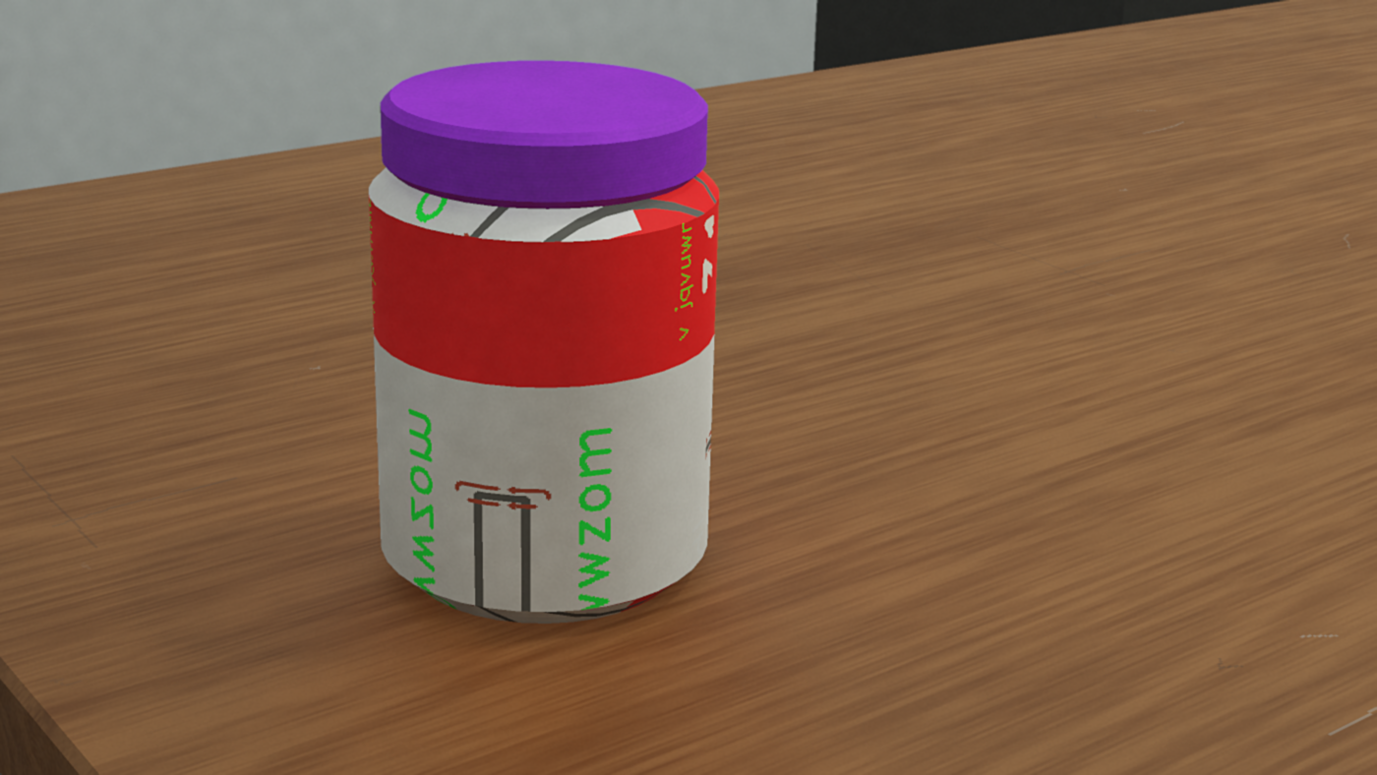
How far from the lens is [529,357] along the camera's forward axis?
1.264 ft

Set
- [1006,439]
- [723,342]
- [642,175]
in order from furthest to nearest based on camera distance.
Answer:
[723,342]
[1006,439]
[642,175]

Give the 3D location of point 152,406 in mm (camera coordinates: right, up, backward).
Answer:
(-141, -5, -517)

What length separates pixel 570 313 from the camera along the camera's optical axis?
38.2cm

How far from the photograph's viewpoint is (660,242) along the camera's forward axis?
38.6 cm

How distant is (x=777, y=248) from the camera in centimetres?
65.8

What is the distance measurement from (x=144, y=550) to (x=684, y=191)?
0.490 feet

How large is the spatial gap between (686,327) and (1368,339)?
0.28 m

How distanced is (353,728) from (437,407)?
0.07m

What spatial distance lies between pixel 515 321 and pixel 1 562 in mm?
138

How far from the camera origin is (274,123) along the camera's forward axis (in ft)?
11.71

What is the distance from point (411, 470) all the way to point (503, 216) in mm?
61

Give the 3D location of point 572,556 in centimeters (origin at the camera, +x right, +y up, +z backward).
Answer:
(-2.4, -3.4, -40.2)

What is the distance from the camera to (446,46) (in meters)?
3.67

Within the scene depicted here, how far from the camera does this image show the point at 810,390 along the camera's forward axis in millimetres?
540

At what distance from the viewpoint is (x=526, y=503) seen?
0.40m

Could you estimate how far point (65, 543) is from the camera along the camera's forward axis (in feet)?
1.45

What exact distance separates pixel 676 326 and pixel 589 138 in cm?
4.5

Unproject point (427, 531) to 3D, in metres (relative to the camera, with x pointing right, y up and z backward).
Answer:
(-0.054, -0.030, -0.408)

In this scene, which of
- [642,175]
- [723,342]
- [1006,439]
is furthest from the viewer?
[723,342]

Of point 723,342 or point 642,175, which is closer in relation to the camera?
point 642,175
